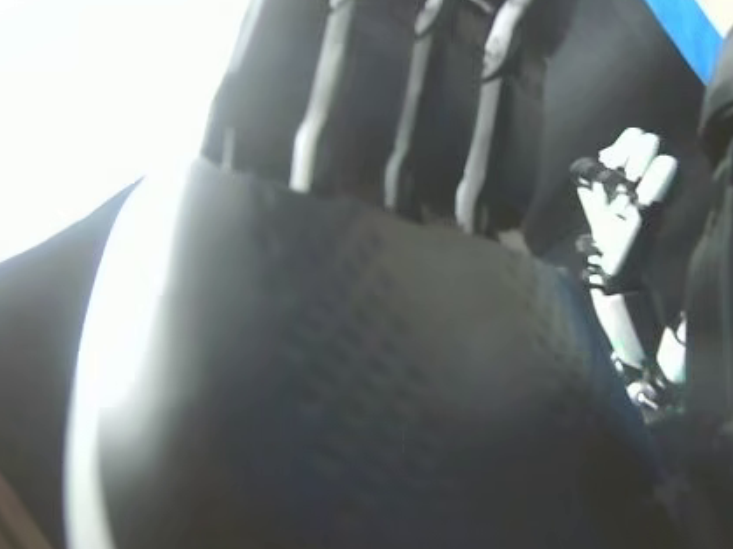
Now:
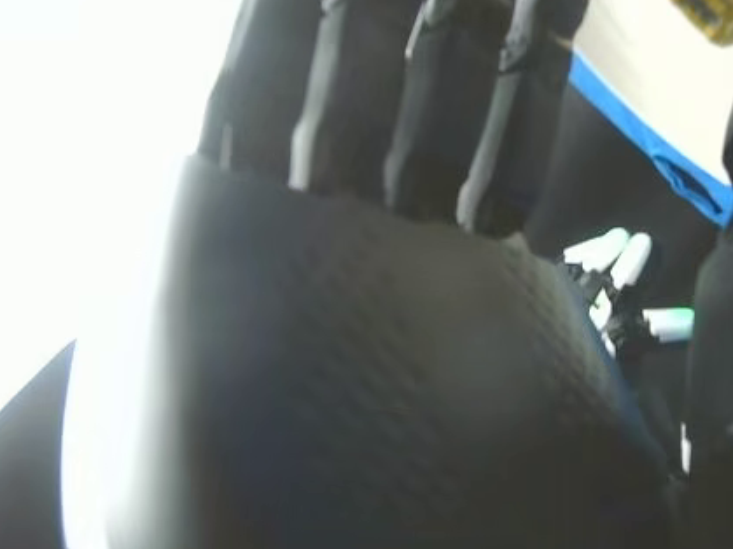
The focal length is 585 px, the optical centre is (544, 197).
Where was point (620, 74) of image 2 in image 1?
out of view
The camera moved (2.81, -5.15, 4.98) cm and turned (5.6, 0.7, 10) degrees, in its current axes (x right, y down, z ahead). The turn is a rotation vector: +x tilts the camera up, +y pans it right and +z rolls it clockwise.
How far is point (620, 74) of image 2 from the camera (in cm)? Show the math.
Same point in image 1: out of view, so can't triangulate
Estimated depth ≈ 34.9 cm
